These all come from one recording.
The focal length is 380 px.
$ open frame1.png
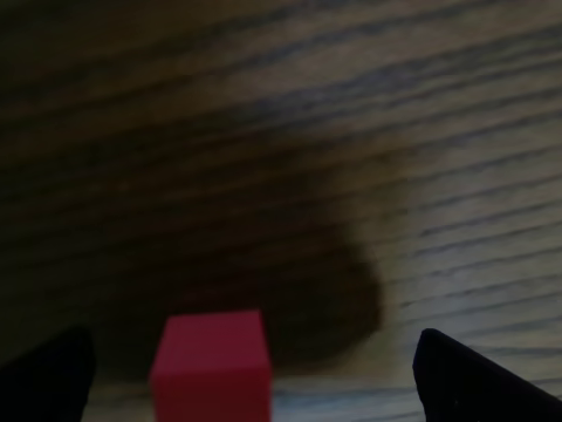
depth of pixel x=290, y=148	10 cm
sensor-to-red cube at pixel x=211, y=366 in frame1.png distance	8 cm
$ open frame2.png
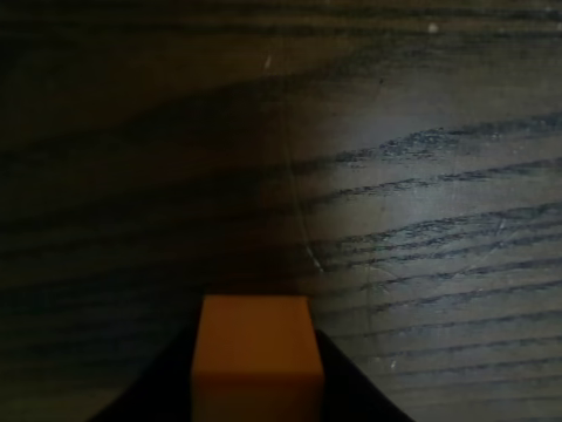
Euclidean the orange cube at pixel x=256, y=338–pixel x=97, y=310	4 cm
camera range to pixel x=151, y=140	8 cm
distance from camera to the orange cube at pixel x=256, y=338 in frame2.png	8 cm
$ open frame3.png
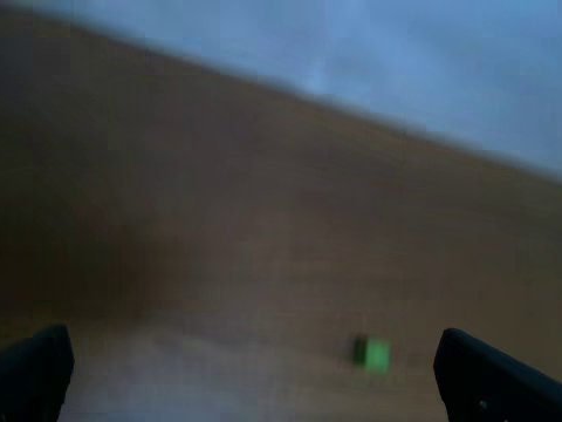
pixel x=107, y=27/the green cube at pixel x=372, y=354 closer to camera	The green cube at pixel x=372, y=354
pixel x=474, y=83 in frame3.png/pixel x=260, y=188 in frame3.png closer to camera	Pixel x=260, y=188 in frame3.png
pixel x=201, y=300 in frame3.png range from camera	40 cm
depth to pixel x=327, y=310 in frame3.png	46 cm
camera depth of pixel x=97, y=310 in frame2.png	9 cm
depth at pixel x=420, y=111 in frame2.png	8 cm
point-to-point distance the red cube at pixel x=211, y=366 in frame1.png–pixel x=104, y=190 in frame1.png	5 cm
